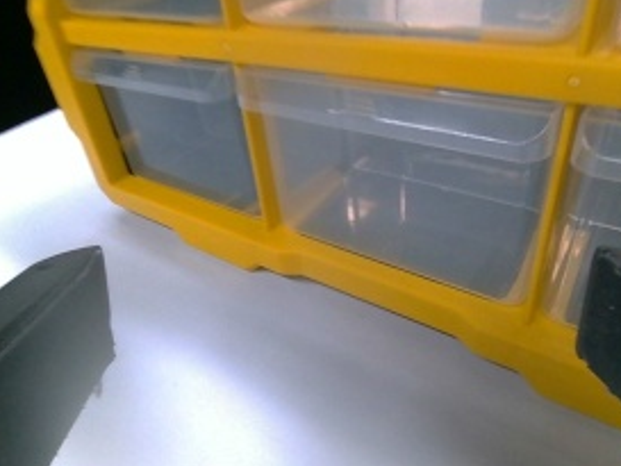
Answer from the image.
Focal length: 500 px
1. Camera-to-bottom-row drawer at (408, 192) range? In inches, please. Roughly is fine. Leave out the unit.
7
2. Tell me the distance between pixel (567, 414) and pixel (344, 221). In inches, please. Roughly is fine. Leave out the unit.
4
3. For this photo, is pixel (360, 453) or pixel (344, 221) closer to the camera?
pixel (360, 453)
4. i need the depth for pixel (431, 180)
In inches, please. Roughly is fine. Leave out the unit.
7
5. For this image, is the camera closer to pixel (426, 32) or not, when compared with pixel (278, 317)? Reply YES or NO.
YES.
